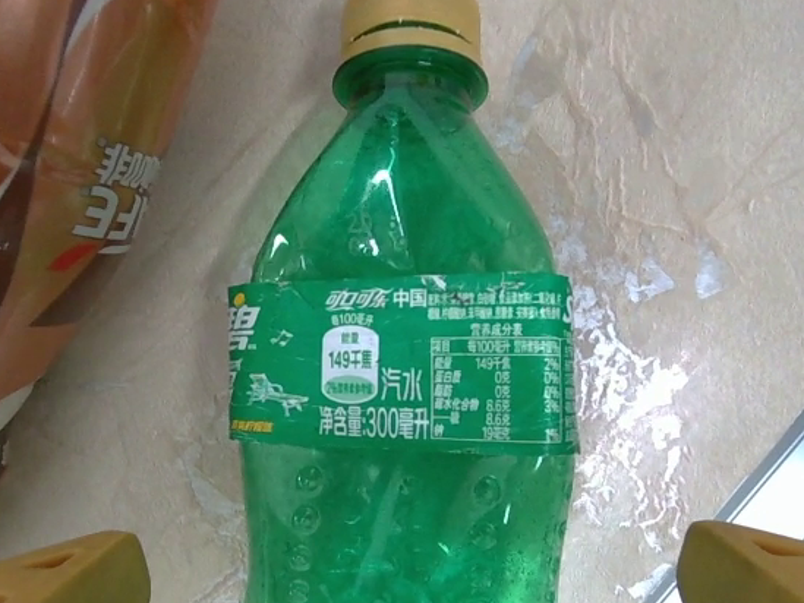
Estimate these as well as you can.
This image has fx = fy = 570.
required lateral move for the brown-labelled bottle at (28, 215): left
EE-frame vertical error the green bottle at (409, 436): 20 mm up
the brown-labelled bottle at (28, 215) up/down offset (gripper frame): 50 mm up
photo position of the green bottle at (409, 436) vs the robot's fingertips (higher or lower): higher
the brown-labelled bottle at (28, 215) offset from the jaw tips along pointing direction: 22 mm
